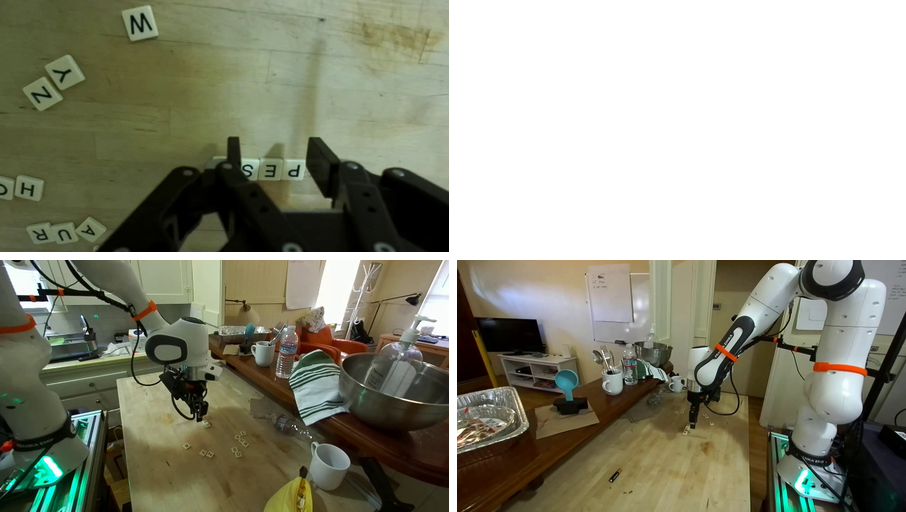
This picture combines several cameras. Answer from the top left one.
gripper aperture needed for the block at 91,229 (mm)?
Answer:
Roughly 19mm.
